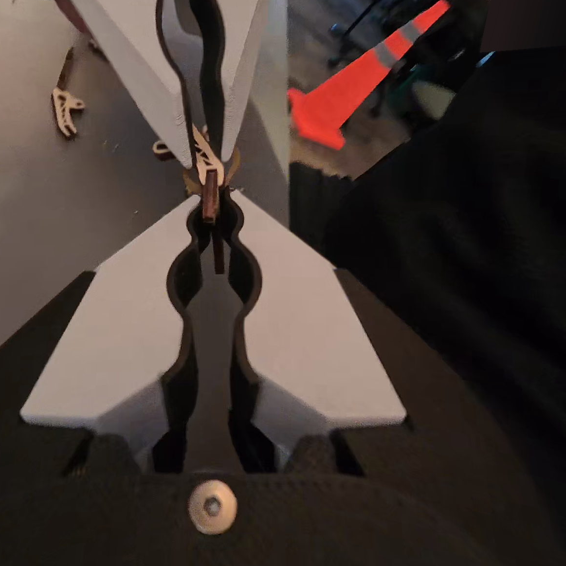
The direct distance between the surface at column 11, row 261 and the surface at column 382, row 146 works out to 103.7 inches.
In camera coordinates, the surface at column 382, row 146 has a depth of 99.7 inches.
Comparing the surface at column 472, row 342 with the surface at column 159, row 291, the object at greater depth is the surface at column 472, row 342.
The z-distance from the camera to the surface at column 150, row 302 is 3.2 inches.
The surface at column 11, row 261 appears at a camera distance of 6.0 inches.
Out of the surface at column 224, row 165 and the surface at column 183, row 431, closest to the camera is the surface at column 224, row 165.
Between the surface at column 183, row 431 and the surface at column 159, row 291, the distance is 4.5 inches.
